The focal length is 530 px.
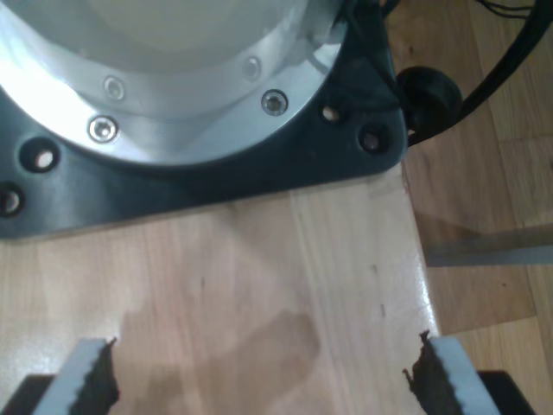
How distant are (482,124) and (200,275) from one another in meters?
0.91

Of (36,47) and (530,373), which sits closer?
(36,47)

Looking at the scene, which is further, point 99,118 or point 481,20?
point 481,20

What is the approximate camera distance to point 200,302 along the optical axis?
0.570 ft

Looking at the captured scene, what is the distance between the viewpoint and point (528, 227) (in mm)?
957

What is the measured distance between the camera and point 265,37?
143 mm

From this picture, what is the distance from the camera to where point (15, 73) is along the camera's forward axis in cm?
15.9

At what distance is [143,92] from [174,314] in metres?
0.07

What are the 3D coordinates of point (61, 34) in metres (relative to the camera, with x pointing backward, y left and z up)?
(-0.123, 0.050, 0.041)

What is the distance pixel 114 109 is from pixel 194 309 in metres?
0.07

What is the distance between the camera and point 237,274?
0.578 ft

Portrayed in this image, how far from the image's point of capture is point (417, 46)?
39.44 inches

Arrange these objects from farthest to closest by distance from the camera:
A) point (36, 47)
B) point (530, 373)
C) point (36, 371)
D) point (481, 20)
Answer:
point (481, 20) → point (530, 373) → point (36, 371) → point (36, 47)

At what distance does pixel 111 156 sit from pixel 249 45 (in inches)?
2.16

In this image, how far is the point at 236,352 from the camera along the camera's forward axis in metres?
0.17

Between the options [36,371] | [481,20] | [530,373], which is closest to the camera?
[36,371]

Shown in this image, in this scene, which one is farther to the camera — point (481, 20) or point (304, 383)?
point (481, 20)

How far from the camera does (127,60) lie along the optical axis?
13.0cm

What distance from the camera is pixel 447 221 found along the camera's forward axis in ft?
3.08

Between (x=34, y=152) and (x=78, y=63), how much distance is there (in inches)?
1.84

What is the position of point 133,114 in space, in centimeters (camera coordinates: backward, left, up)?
(-16.1, 4.4, 2.9)

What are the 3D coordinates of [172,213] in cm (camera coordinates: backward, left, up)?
(-17.6, 3.5, -0.1)

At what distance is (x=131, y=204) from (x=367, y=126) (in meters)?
0.08
